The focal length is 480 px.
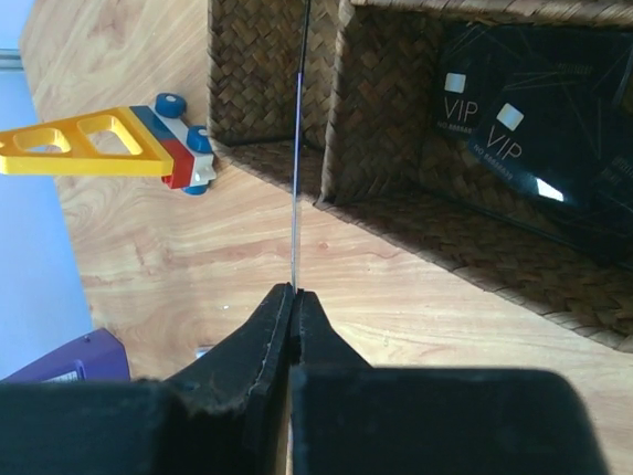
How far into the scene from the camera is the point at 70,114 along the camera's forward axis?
28.45 inches

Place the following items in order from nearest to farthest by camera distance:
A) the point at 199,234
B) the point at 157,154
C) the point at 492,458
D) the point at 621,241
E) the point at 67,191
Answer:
the point at 492,458 < the point at 621,241 < the point at 157,154 < the point at 199,234 < the point at 67,191

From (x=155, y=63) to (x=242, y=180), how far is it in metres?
0.18

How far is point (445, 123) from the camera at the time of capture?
0.816ft

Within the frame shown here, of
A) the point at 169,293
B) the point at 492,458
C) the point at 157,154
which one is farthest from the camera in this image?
the point at 169,293

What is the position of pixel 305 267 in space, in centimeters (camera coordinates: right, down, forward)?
(-0.9, 2.4, 38.0)

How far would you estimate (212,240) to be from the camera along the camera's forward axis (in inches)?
18.88

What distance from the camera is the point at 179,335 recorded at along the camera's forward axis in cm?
59.4

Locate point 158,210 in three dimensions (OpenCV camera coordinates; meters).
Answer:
(-0.187, -0.032, 0.560)

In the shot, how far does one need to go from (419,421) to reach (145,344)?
28.49 inches

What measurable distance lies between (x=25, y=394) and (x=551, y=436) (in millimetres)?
36

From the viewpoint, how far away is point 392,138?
0.25 meters

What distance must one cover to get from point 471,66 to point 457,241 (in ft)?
0.29

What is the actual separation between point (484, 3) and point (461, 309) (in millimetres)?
177

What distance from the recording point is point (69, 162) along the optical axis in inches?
14.34

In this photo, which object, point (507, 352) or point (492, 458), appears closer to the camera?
point (492, 458)

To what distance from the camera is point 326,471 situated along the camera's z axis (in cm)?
3.0

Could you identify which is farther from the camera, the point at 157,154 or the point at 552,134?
the point at 157,154

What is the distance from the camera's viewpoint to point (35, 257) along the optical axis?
88.4cm

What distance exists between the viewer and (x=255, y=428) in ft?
0.20

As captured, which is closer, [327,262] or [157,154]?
[327,262]

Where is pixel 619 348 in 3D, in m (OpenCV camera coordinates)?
(0.094, 0.035, 0.147)

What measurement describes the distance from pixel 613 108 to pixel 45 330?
962 mm
